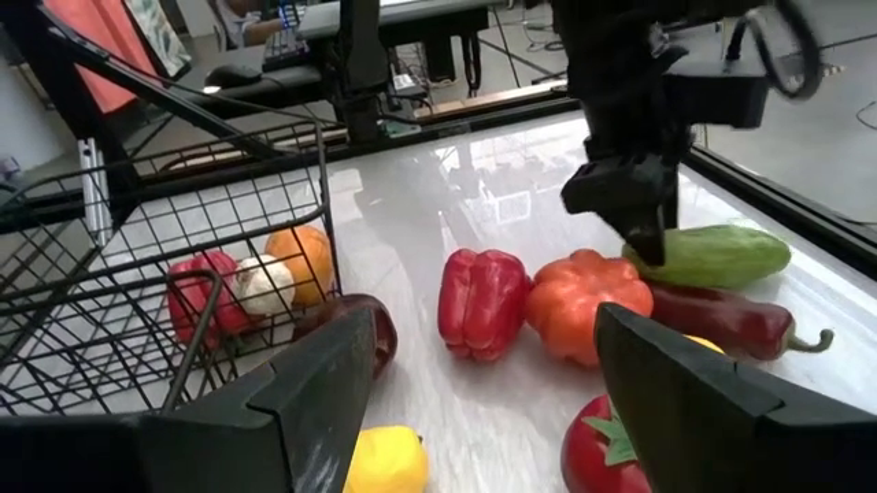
Question: Horizontal direction for moving the cucumber to the red pepper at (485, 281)? (left/right)
Answer: left

Question: Can you tell me whether moving the gripper 40 cm forward would leave its fingertips short of the cucumber?
Answer: no

